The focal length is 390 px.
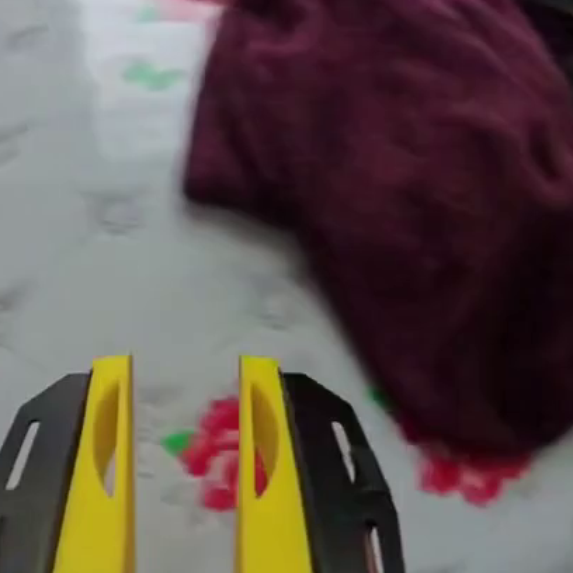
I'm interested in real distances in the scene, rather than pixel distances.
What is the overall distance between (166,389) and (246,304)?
0.254 ft

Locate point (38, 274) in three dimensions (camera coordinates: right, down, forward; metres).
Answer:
(-0.167, -0.014, 0.236)

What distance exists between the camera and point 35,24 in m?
0.30

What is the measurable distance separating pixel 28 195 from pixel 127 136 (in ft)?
0.29

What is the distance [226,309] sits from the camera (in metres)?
0.26

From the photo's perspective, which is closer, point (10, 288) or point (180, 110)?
point (10, 288)

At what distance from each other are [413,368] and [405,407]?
0.03 metres

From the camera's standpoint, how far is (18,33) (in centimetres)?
29.8

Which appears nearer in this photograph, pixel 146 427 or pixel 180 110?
pixel 146 427

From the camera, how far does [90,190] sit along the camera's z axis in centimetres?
26.3

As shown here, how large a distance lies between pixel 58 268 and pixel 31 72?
0.668 feet

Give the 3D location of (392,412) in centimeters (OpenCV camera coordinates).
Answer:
(7.7, 8.2, 26.7)

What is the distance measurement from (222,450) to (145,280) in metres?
0.12

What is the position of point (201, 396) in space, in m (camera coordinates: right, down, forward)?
(-0.052, 0.069, 0.238)

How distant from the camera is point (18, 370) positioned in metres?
0.21

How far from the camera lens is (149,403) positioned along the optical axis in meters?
0.23

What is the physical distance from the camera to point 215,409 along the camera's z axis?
0.780ft

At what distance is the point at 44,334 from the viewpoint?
224 mm

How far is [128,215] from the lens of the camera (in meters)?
0.26
